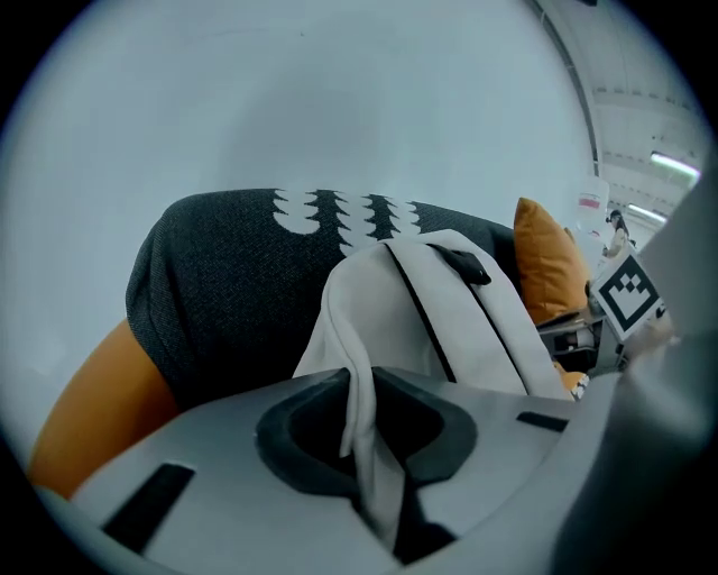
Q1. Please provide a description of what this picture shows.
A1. A fisheye view from a gripper shows its grey jaws at a white cloth with black stripes, which lies against a dark grey and orange upholstered object in front of a pale wall.

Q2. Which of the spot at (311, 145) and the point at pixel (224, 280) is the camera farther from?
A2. The spot at (311, 145).

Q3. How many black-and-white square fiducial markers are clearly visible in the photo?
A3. One such marker is clearly visible.

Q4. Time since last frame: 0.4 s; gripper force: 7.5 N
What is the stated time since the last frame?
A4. The stated time since the last frame is 0.4 s.

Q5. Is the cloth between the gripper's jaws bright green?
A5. No, it is not.

